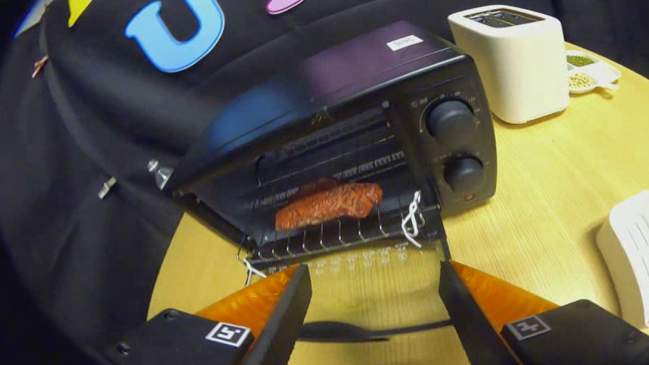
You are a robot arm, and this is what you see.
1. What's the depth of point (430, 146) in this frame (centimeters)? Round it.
roughly 19 centimeters
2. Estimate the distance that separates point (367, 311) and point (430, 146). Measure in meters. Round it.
roughly 0.20 meters
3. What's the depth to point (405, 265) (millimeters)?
roughly 261 millimeters
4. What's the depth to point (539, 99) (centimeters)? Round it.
roughly 25 centimeters
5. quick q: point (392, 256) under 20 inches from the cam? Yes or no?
yes
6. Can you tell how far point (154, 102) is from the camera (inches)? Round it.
roughly 27 inches
